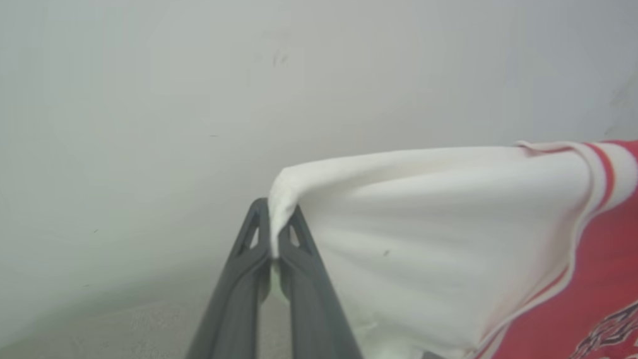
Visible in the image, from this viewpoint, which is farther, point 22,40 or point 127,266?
point 127,266

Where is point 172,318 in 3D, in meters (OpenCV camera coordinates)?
(-0.178, 0.169, 0.358)

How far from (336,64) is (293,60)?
0.06 meters

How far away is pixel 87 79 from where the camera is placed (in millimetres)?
352

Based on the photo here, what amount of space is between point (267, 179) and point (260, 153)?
0.148 ft

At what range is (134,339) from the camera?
1.090 ft

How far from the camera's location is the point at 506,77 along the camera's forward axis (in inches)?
20.18

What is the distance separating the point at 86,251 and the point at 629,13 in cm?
96.6

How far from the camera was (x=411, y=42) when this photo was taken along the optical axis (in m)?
0.44

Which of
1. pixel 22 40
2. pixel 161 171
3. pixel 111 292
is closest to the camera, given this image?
pixel 22 40

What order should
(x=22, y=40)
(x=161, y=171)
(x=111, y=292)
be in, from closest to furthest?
(x=22, y=40) < (x=161, y=171) < (x=111, y=292)

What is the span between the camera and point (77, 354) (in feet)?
1.04

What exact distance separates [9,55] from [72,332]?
0.34 m

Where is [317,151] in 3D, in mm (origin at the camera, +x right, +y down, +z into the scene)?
(-4, -44, 484)

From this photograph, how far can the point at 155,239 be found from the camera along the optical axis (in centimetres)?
48.8

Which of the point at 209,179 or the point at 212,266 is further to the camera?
the point at 212,266

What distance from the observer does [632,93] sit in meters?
0.61

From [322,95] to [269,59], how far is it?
89 mm

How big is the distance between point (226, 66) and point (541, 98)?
521mm

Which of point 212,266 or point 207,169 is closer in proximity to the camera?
point 207,169

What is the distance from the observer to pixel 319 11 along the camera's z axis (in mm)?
392

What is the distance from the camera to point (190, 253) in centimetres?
52.0

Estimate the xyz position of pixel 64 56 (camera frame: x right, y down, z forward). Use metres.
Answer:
(-0.300, -0.146, 0.334)
